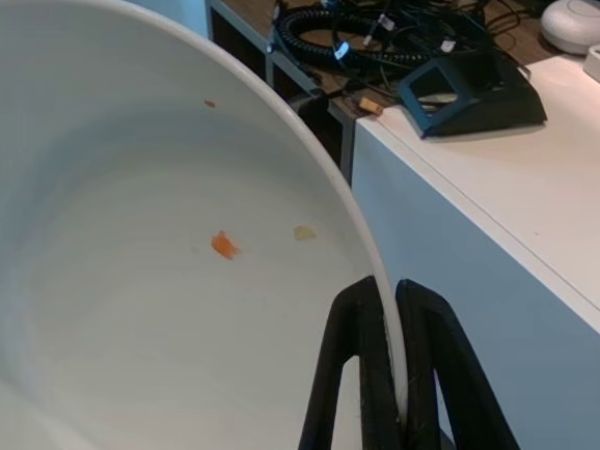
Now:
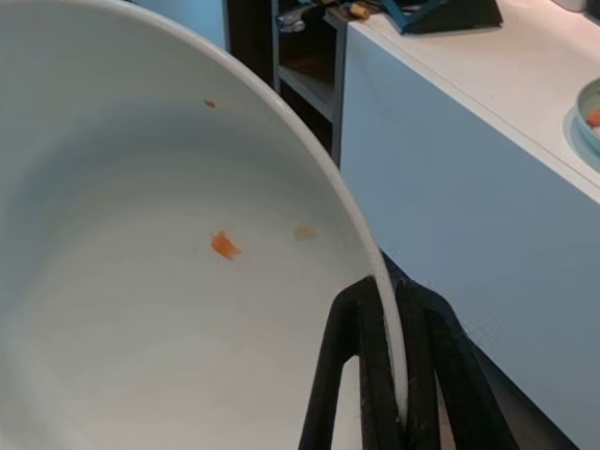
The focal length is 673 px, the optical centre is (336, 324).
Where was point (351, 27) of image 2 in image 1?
[360, 126]
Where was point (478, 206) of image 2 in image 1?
[516, 362]
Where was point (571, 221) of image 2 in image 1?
out of view
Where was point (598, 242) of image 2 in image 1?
out of view
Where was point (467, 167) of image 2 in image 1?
[504, 316]
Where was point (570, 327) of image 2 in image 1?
out of view
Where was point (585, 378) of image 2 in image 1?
out of view
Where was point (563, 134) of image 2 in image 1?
out of view
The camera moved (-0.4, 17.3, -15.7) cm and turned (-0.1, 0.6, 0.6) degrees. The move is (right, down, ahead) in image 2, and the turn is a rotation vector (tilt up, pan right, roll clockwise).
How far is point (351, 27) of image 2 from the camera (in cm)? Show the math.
In image 1: (360, 126)
Lens distortion: small
Without the rotation = (360, 126) rotated by (0.1, -0.6, -0.6) degrees = (351, 125)
Shift in y = 125 − 27 = 98 px
Pixels from centre = 125 − 324 = -199 px
Depth = (focal length × move down − pixels from centre × move ahead) ÷ shift = (673 × 17.3 − (-199) × (-15.7)) ÷ 98 = (11642.9 − 3124.3) ÷ 98 = 8518.6 ÷ 98 = 86.9 cm
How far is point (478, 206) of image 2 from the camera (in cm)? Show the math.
In image 1: (516, 362)
Lens distortion: small
Without the rotation = (516, 362) rotated by (0.1, -0.6, -0.6) degrees = (509, 359)
Shift in y = 359 − 206 = 153 px
Pixels from centre = 359 − 324 = 35 px
Depth = (focal length × move down − pixels from centre × move ahead) ÷ shift = (673 × 17.3 − 35 × (-15.7)) ÷ 153 = (11642.9 − (-549.5)) ÷ 153 = 12192.4 ÷ 153 = 79.7 cm
